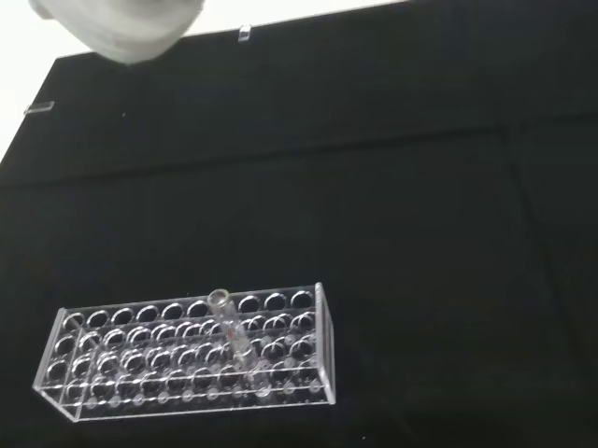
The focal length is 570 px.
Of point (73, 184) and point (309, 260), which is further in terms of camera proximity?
point (73, 184)

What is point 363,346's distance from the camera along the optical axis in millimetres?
535

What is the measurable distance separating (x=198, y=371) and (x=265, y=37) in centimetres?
62.0

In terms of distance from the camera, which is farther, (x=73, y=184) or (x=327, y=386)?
(x=73, y=184)

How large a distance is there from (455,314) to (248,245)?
0.238 meters

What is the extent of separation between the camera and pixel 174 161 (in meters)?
0.767

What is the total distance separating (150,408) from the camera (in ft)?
1.740

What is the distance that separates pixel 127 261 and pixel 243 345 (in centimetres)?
25.7

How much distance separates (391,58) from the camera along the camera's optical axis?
0.839m

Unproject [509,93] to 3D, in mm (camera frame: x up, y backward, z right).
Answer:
(169, -741, 268)

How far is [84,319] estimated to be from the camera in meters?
0.525

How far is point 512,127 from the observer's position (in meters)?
0.699

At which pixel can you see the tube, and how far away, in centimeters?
(231, 329), 44.3 centimeters

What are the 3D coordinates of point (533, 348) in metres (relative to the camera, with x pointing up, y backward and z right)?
(-0.109, -0.507, 0.204)

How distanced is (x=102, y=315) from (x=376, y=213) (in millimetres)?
306

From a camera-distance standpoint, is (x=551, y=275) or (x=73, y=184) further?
(x=73, y=184)

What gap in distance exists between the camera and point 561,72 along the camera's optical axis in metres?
0.752

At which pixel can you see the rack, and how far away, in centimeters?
(141, 369), 50.5 centimeters

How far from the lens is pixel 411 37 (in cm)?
86.6
